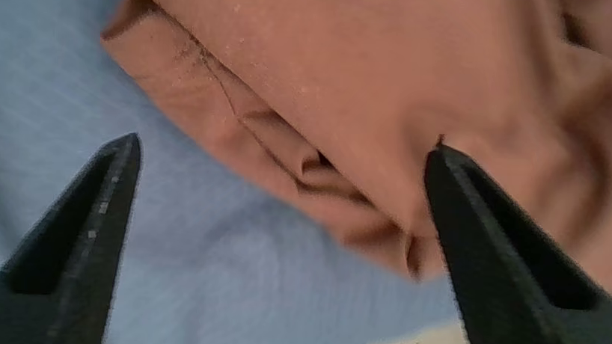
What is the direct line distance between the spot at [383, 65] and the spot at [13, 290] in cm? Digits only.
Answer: 17.8
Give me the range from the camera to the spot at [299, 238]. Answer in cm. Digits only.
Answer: 26.3
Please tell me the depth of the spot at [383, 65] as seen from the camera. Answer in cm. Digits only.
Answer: 21.5
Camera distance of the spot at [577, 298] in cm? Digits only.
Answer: 7.7
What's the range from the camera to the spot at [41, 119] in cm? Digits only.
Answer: 17.0
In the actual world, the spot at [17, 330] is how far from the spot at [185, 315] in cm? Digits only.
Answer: 19.2
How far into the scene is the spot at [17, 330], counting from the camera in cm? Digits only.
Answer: 6.0
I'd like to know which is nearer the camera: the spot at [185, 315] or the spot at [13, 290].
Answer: spot at [13, 290]
